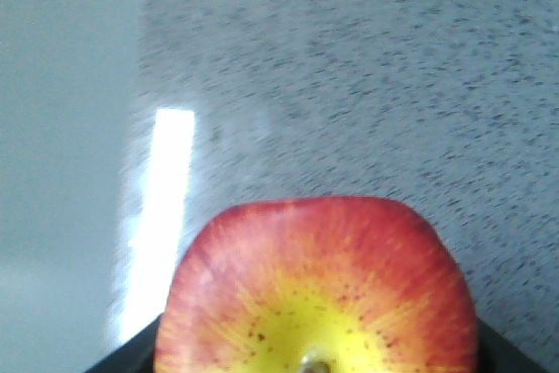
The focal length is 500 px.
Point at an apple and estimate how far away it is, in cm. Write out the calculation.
Location: (317, 348)
Endpoints: (156, 340), (476, 340)
Size in the image = 476 − 156 = 320 px
Real size ≈ 5.7 cm
Distance from the camera = focal length × real size / size in the image = 500 × 5.7 / 320 = 8.9 cm
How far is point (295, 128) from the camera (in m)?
0.274
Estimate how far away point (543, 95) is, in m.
0.258
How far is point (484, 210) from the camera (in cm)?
25.5
